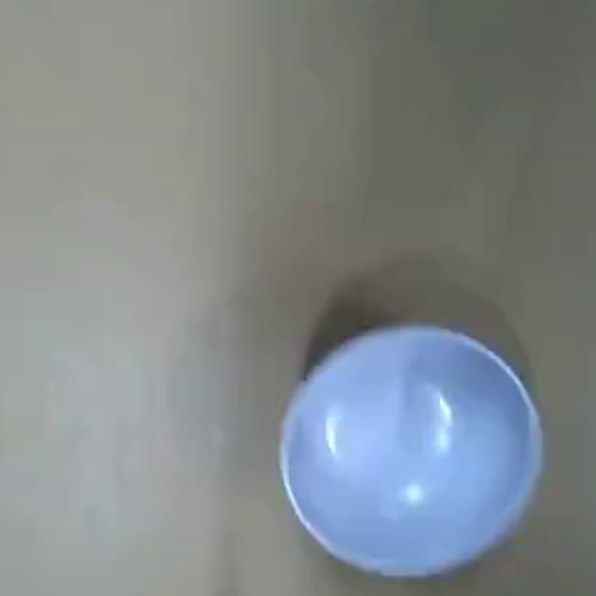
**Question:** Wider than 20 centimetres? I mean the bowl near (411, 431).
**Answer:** No.

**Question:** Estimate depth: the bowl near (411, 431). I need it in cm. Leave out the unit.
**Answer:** 42

